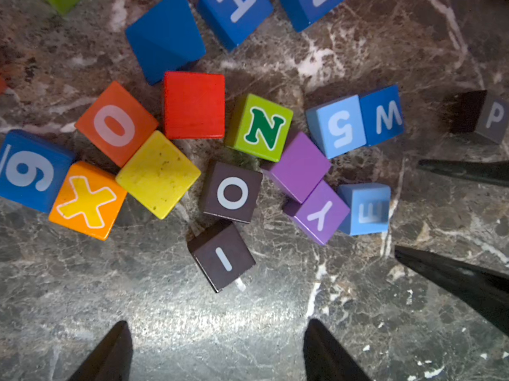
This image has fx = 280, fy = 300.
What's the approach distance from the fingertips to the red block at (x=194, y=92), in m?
0.074 m
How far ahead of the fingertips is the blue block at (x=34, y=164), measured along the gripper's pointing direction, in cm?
6.0 cm
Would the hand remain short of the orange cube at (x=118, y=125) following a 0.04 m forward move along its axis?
yes
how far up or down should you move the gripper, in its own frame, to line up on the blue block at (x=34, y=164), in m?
up 0.032 m
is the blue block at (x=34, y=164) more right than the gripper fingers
no
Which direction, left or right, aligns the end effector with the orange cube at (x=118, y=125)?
left
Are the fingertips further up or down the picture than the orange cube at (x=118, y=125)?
down
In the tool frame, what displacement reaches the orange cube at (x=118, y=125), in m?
left 0.049 m, up 0.045 m, forward 0.074 m
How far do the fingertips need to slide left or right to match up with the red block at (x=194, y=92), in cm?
left 1.1 cm
